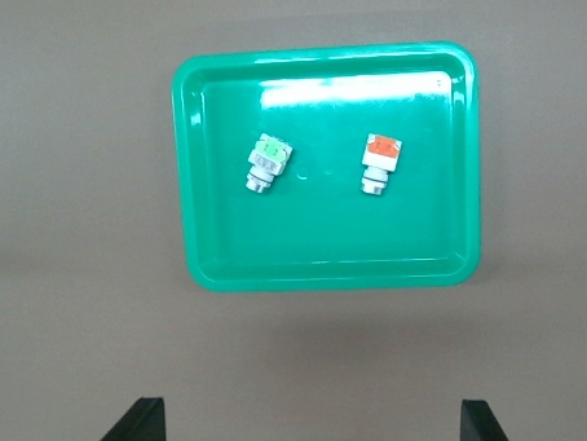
**Sideways distance, fingertips to the green tray at (309, 234)?**
Left: 1.3 inches

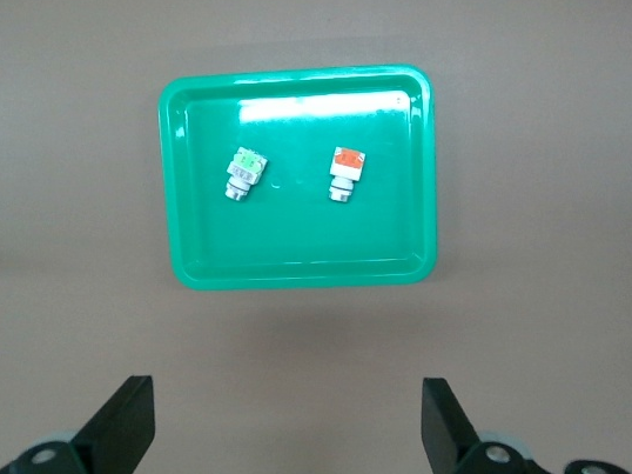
**Sideways distance, fingertips to the green tray at (284, 237)?**
Left: 1.3 inches

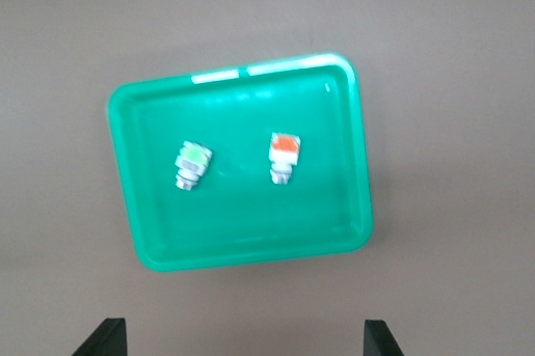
**Sideways distance, fingertips to the green tray at (238, 218)?**
Left: 1.5 inches

